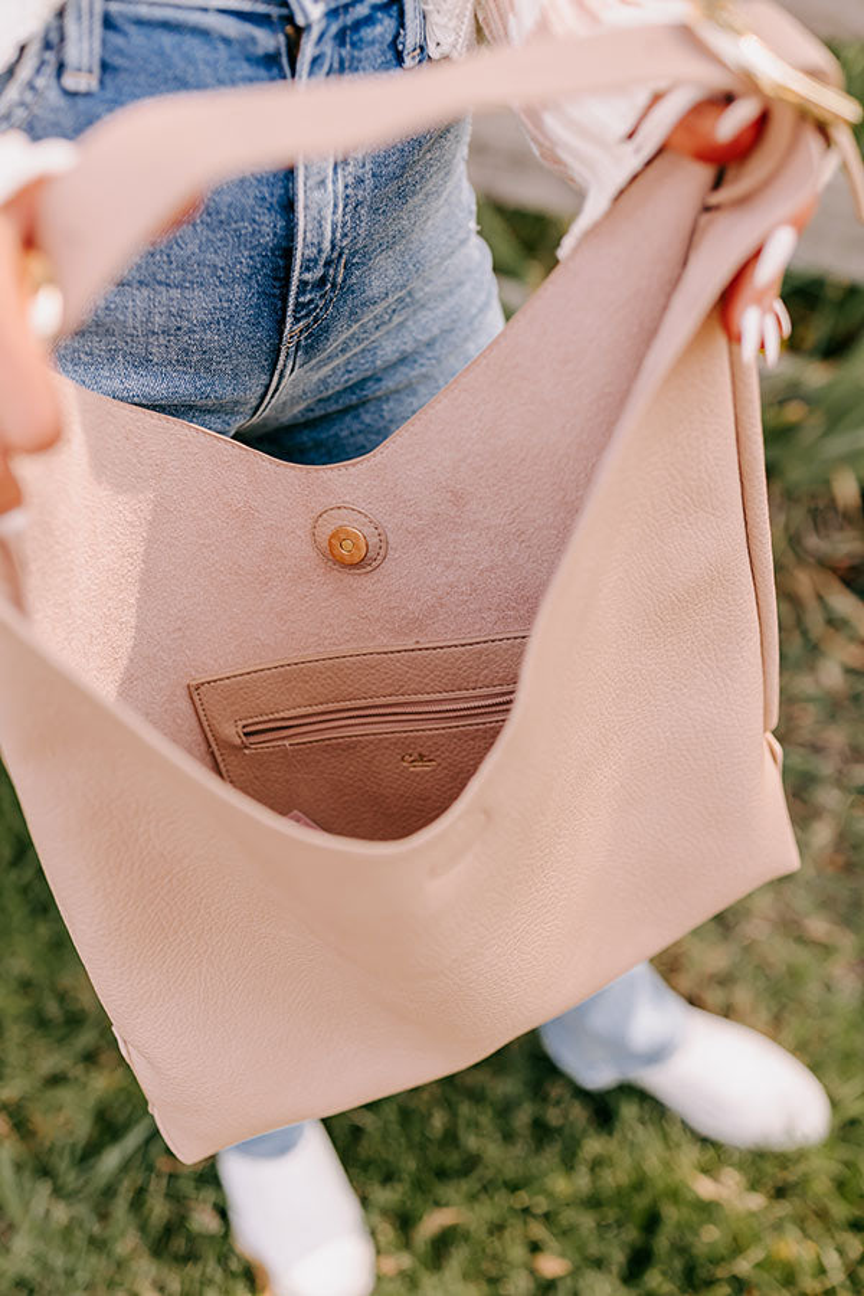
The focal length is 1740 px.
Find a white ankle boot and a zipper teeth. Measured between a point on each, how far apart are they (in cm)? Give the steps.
White ankle boot: pixel (739, 1087), depth ~ 123.4 cm
Zipper teeth: pixel (375, 719), depth ~ 92.5 cm
Gap across the image ~ 37.0 cm
Depth gap = 123.4 - 92.5 = 30.9 cm
Total distance = sqrt(gap across the image**2 + depth gap**2) = sqrt(37.0**2 + 30.9**2) = 48.2 cm
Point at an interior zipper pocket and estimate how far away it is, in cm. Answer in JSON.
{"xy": [362, 729], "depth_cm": 92.7}
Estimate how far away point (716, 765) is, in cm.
89.3
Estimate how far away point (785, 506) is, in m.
1.641
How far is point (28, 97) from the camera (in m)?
0.751
